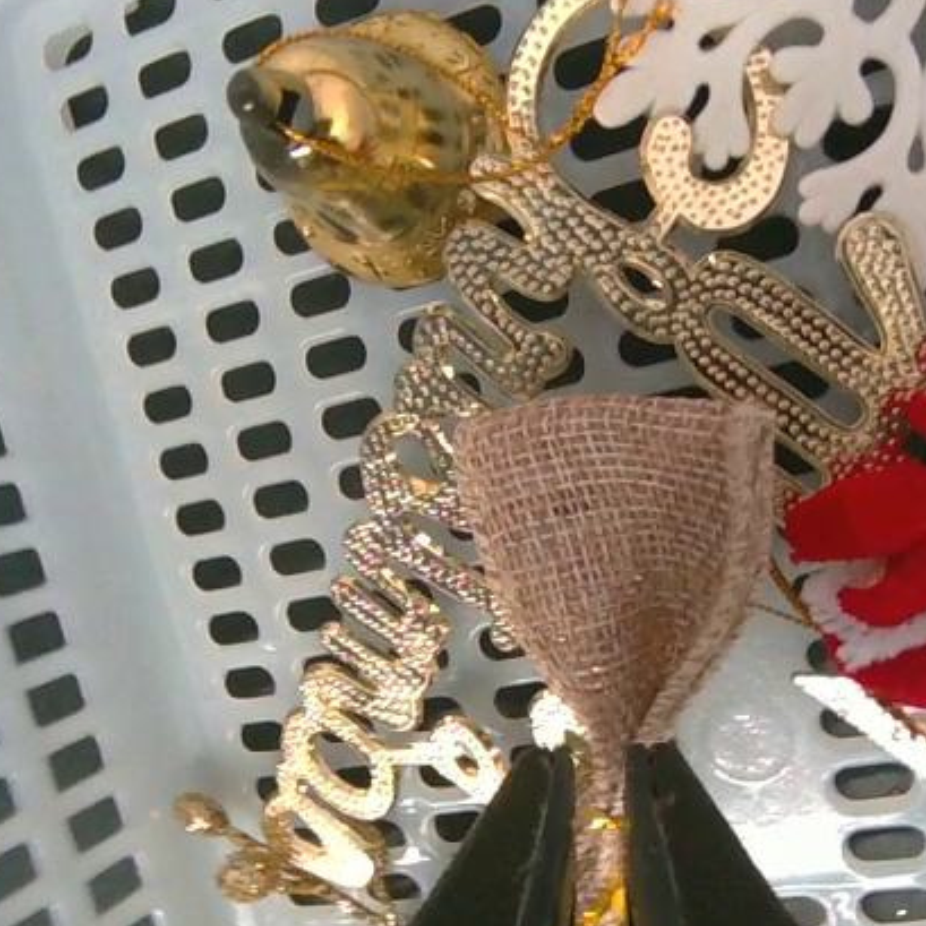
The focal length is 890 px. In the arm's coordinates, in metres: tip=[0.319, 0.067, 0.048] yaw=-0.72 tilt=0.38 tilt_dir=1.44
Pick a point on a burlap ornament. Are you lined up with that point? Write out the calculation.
Burlap ornament: at (619, 537)
Where the gripper would land: (651, 676)
Error right in the picture: about 0.001 m
Error up in the picture: about 0.026 m
Picture right, in the arm's axes = (cos(yaw), sin(yaw)) = (cos(-0.72), sin(-0.72)) = (0.752, -0.659)
Picture up, in the arm's axes = (-sin(yaw), cos(yaw)) = (0.659, 0.752)
Move = error right * picture right + error up * picture up = 0.001 * (0.752, -0.659) + 0.026 * (0.659, 0.752) = (0.018, 0.019) m
Goal = tip + move = (0.319, 0.067) + (0.018, 0.019) = (0.337, 0.086) m
Length of the move = sqrt(0.018^2 + 0.019^2) = 0.026 m
Lined up (within 0.02 m)? 0.026 >= 0.02, so no
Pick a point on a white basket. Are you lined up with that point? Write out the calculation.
White basket: at (19, 458)
Where the gripper would land: (651, 676)
Error right in the picture: about -0.099 m
Error up in the picture: about 0.032 m
Picture right, in the arm's axes = (cos(yaw), sin(yaw)) = (cos(-0.72), sin(-0.72)) = (0.752, -0.659)
Picture up, in the arm's axes = (-sin(yaw), cos(yaw)) = (0.659, 0.752)
Move = error right * picture right + error up * picture up = -0.099 * (0.752, -0.659) + 0.032 * (0.659, 0.752) = (-0.053, 0.089) m
Goal = tip + move = (0.319, 0.067) + (-0.053, 0.089) = (0.266, 0.156) m
Length of the move = sqrt((-0.053)^2 + 0.089^2) = 0.104 m
Lined up (within 0.02 m)? 0.104 >= 0.02, so no
